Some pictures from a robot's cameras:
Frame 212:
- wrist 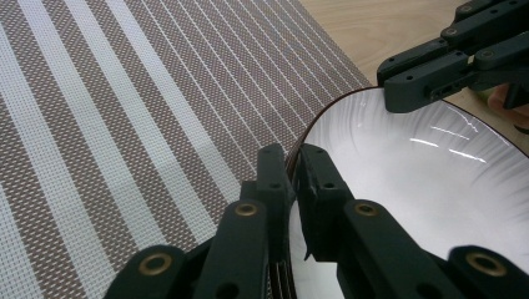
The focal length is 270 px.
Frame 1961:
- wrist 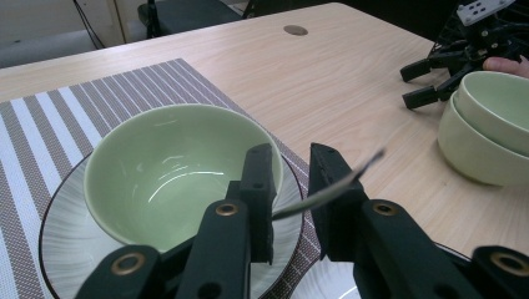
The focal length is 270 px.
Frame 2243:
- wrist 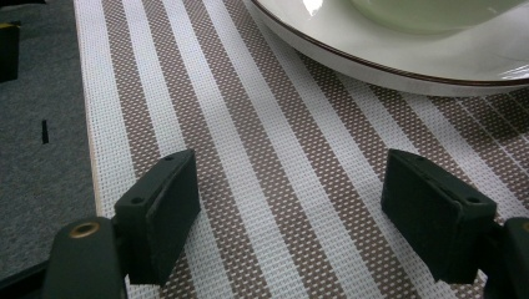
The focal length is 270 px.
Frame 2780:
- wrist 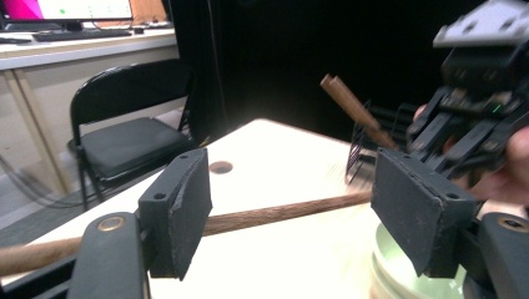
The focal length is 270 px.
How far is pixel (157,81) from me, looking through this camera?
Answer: about 910mm
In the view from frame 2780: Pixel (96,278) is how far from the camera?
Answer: about 48mm
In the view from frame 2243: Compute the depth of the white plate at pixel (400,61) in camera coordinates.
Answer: about 139mm
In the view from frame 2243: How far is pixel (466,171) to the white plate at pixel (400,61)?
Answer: about 63mm
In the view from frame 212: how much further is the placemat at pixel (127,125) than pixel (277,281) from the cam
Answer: about 66mm
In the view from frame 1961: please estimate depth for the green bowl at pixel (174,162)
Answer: about 225mm
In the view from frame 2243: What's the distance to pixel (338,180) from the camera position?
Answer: about 109mm
